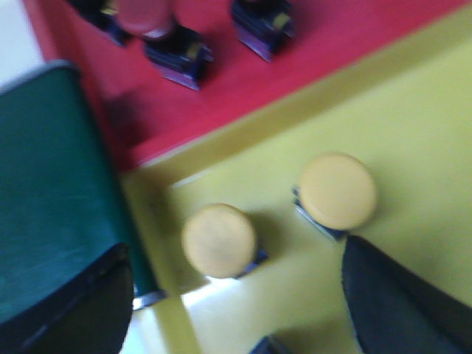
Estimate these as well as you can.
closer object to fingertips the red tray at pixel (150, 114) vs the yellow button at pixel (218, 236): the yellow button
